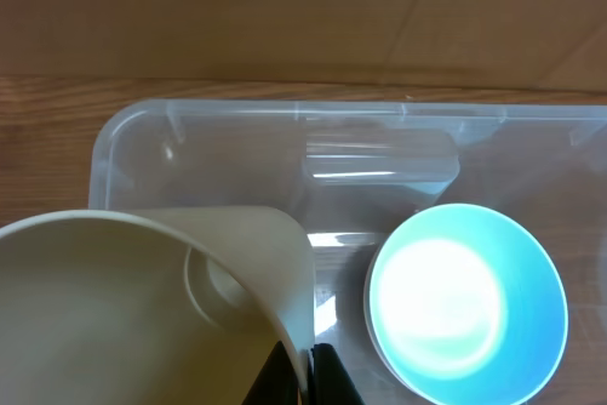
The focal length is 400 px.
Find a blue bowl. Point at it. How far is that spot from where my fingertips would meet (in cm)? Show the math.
Where the fingertips would meet: at (303, 358), depth: about 9.5 cm
Blue bowl: at (467, 304), depth: about 26.1 cm
Ahead = object depth - fingertip depth = 26.1 - 9.5 = 16.6 cm
Right of the fingertips: about 10.7 cm
Down from the fingertips: about 2.3 cm
Straight-line distance = sqrt(ahead^2 + right^2 + down^2) = sqrt(16.6^2 + 10.7^2 + 2.3^2) = 19.9 cm
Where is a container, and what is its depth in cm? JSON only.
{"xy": [345, 194], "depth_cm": 24.7}
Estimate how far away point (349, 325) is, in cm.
28.5
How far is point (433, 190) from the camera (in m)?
0.24
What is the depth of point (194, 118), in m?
0.18
